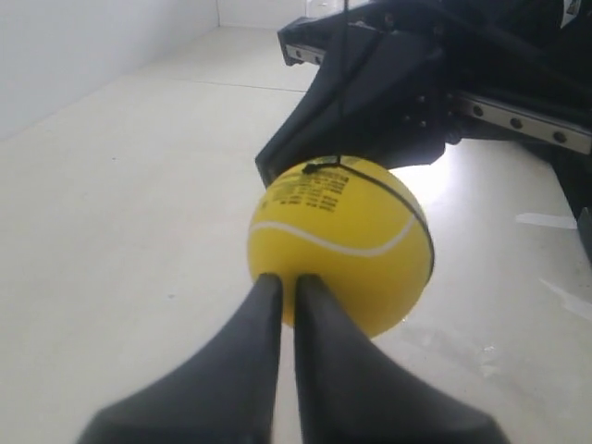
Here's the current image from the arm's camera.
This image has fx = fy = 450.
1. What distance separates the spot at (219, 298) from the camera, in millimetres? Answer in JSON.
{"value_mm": 373}
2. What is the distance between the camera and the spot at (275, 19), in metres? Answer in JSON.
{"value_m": 1.099}
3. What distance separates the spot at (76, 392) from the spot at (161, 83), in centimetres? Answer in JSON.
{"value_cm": 60.4}
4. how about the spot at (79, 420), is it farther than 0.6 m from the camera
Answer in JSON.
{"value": false}
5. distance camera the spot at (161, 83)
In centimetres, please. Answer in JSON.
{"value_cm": 80.2}
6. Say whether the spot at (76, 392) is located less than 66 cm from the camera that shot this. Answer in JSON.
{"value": true}
